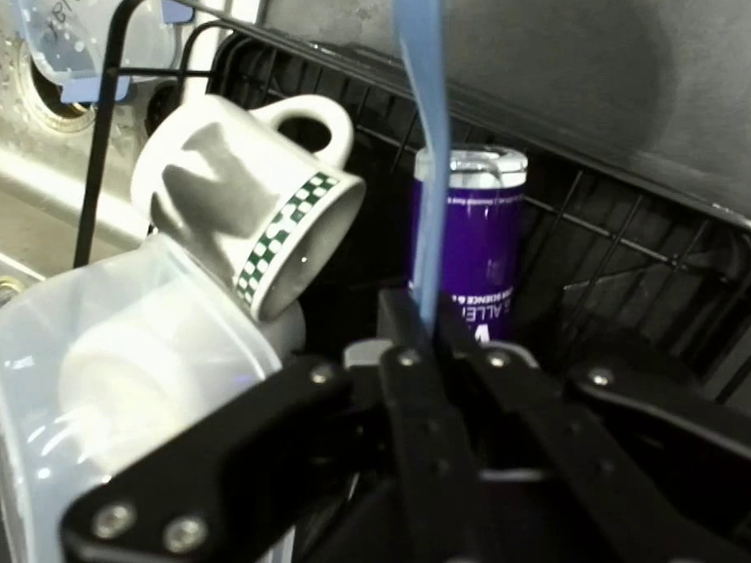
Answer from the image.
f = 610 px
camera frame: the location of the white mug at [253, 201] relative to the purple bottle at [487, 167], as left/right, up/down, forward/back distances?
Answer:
9.7 cm to the left, then 1.3 cm down, then 0.5 cm forward.
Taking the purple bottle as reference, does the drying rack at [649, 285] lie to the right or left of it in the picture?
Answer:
Right.
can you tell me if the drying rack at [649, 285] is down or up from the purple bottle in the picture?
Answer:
Down.
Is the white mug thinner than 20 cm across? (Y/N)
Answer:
Y.
